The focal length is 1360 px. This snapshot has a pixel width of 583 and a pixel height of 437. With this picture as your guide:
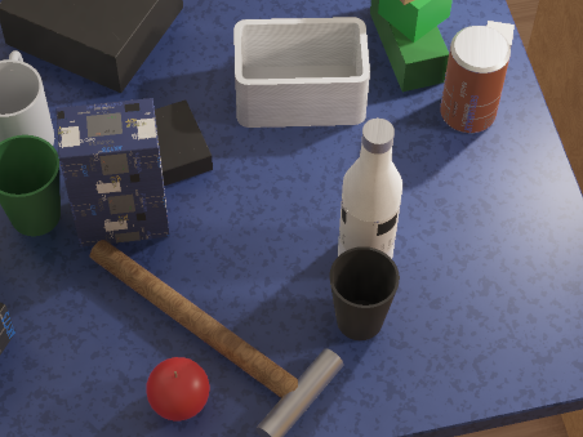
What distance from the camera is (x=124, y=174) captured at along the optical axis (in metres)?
1.38

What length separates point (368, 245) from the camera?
4.632 feet

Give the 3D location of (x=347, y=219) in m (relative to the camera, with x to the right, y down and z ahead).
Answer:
(0.057, 0.001, 1.391)

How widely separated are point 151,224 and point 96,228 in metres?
0.06

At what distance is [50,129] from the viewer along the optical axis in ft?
5.04

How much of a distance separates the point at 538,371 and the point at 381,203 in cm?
25.1

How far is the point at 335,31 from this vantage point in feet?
5.13

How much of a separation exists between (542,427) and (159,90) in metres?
1.07

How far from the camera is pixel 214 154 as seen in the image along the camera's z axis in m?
1.55

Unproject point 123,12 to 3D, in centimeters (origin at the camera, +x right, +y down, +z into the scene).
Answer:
(-19.4, -23.8, 157.1)

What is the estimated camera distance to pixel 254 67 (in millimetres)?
1613

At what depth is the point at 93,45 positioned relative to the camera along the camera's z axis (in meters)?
1.54

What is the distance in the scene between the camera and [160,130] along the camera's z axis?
1.53m

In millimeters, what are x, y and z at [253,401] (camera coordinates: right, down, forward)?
(-39, 186, 1393)

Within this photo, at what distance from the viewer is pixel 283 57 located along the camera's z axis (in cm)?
160.0
